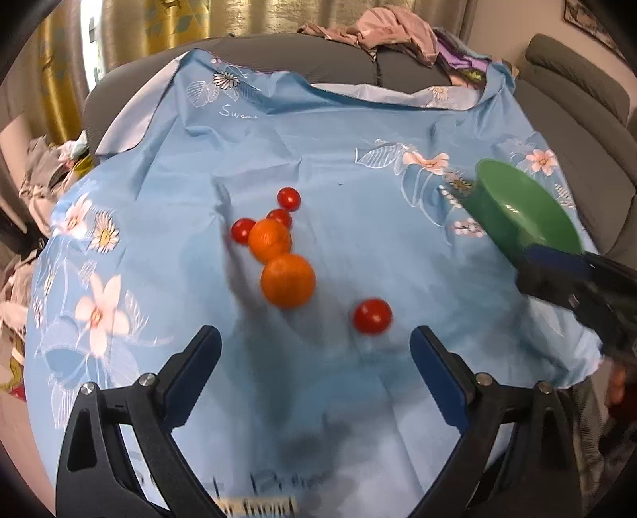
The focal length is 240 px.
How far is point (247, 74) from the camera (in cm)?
36.8
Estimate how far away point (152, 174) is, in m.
0.29
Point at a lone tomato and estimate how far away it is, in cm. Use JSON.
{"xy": [372, 315], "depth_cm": 18.3}
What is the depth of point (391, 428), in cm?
12.8
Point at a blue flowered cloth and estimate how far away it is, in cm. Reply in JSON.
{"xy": [358, 132], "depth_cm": 42.5}
